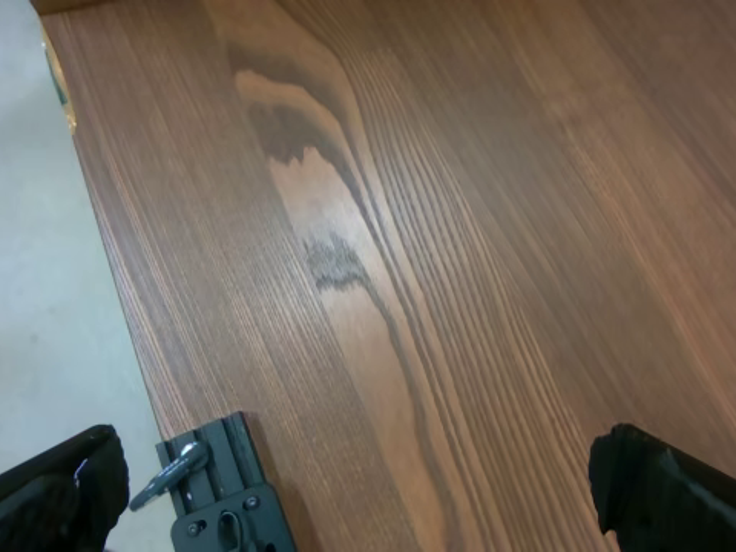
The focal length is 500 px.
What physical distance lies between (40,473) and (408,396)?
0.325 metres

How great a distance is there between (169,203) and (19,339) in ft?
0.520

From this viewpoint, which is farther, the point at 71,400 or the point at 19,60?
the point at 19,60

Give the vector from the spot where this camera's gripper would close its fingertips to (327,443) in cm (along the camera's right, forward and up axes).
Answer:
(-2.9, 27.0, -8.9)

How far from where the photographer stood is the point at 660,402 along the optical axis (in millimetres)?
401

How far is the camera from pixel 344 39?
0.482 meters

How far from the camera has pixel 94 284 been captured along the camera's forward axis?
408mm

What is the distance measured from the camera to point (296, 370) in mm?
380

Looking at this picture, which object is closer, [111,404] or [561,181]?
[111,404]

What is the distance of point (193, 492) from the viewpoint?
333 mm

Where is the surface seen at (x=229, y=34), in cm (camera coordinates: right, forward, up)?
(-13.1, 47.0, 22.9)

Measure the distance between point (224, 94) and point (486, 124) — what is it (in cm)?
24.3

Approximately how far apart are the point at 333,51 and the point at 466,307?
275mm

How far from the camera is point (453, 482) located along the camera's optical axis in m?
0.366

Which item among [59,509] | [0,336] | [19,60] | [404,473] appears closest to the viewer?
[59,509]

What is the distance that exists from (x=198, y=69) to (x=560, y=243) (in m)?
0.362

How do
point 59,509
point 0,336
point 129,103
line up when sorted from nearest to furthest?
point 59,509
point 0,336
point 129,103

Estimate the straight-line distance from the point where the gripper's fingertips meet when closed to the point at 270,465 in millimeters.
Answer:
290

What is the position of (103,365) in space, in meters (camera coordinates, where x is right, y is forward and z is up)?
(-0.208, 0.389, -0.071)

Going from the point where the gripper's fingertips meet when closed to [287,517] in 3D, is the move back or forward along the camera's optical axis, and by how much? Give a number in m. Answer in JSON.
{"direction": "forward", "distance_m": 0.247}

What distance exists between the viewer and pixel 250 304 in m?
0.392

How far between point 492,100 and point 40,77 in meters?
0.428

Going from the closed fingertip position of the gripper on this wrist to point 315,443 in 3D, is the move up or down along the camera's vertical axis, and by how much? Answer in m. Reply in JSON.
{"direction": "down", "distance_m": 0.089}

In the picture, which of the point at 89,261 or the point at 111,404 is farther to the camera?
the point at 89,261

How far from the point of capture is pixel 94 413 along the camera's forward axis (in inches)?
14.87

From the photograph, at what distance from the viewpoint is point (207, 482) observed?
1.102 feet

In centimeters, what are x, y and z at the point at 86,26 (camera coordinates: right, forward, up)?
(-26.0, 45.7, 23.1)
